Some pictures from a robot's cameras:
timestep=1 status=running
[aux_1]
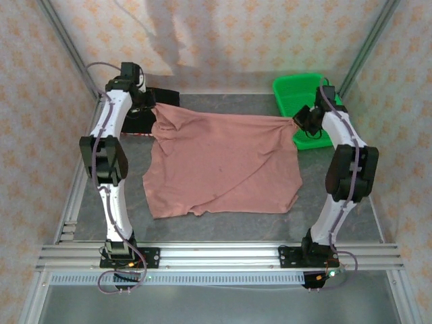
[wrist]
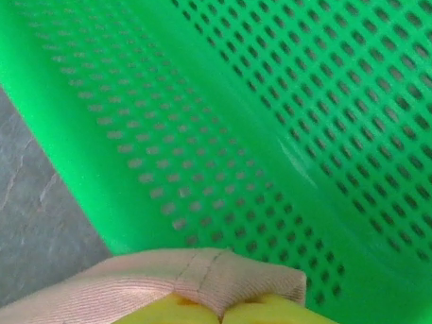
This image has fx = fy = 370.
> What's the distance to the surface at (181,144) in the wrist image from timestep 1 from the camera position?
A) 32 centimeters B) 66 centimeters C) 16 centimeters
C)
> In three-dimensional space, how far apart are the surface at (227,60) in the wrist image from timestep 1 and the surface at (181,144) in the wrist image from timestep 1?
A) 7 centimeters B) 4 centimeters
A)
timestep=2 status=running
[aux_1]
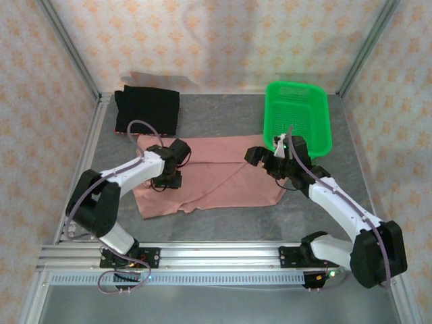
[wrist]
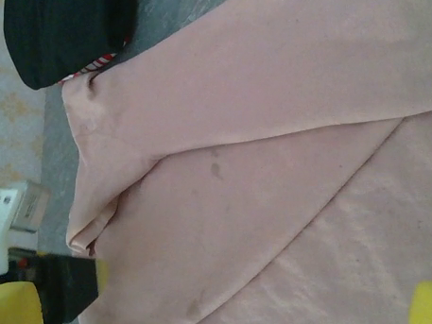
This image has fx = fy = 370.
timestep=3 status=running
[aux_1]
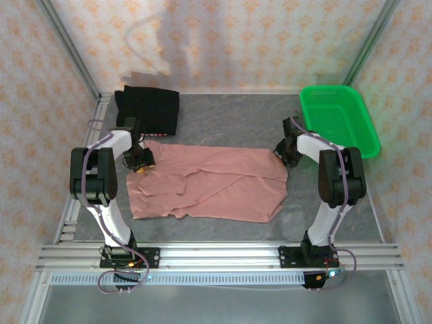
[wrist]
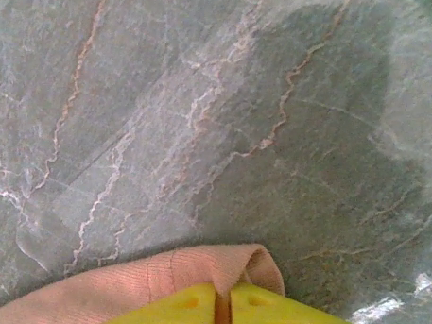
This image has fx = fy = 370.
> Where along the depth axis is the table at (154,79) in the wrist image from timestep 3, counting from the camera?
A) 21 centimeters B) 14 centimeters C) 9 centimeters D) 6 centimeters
C)
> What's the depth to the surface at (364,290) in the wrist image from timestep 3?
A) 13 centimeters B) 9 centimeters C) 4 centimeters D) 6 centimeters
B)
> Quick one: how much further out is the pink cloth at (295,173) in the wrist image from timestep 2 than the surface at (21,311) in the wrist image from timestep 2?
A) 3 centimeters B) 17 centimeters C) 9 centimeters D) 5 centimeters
B)
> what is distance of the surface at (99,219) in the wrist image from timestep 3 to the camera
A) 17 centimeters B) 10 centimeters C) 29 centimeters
B)
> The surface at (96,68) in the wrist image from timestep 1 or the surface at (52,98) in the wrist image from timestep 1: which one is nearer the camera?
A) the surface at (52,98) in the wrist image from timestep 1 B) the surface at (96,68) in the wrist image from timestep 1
A)
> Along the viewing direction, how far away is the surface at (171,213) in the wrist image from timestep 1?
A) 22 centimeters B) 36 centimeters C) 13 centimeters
C)
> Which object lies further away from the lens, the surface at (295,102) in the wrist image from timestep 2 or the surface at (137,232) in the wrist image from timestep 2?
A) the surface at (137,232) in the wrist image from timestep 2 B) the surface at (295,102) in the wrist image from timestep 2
A)
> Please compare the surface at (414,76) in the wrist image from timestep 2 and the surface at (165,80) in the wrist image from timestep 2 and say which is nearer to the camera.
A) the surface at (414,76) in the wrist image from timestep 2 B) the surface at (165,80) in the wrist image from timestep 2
A)
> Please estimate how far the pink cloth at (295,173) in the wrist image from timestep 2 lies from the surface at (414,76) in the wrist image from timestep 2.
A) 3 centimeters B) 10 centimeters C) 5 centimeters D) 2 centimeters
B)
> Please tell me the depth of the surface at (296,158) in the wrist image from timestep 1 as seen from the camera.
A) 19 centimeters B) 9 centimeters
A)
